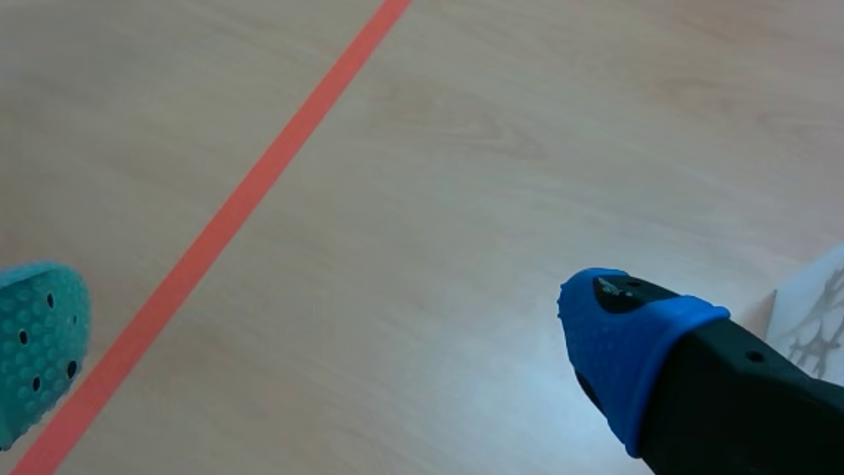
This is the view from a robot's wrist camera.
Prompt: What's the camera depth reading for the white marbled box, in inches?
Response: The white marbled box lies at roughly 11.5 inches from the camera.

